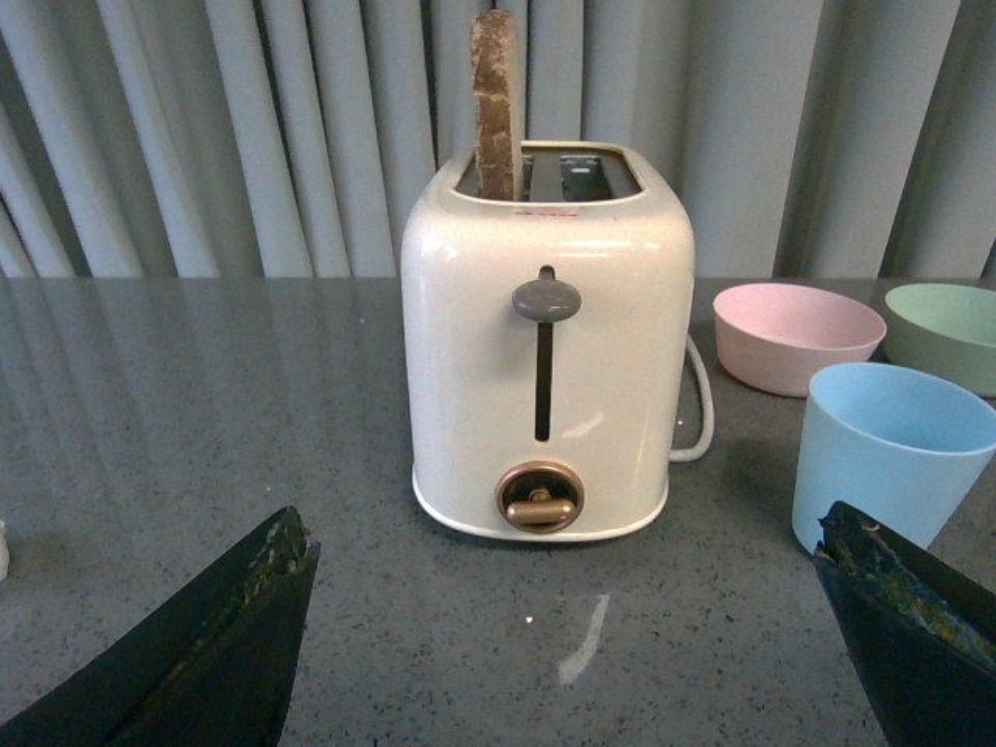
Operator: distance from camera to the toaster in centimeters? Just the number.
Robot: 21.6
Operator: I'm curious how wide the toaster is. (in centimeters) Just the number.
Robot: 11.7
